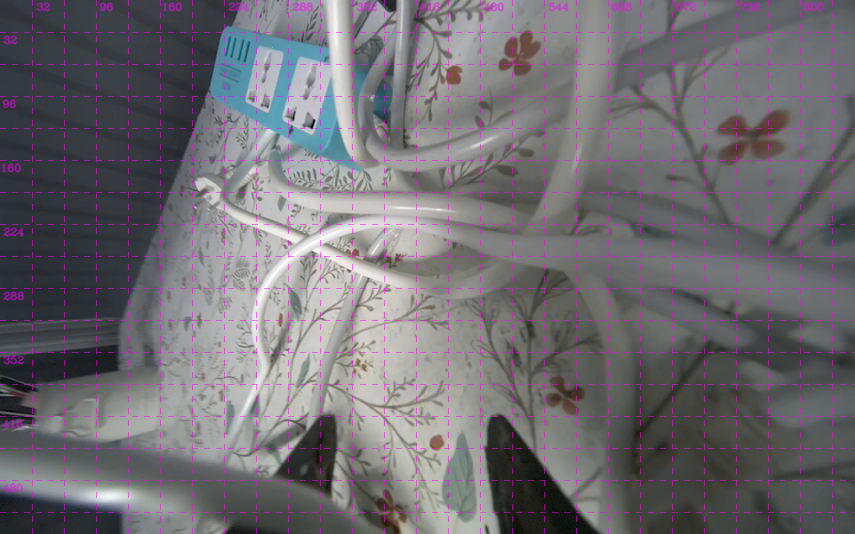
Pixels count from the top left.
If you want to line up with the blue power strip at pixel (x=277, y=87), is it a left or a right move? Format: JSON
{"estimate": "left"}
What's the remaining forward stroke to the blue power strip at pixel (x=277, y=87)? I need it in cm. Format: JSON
{"estimate_cm": 14.1}
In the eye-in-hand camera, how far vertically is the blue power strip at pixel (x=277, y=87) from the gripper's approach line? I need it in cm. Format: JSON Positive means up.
{"up_cm": 9.5}
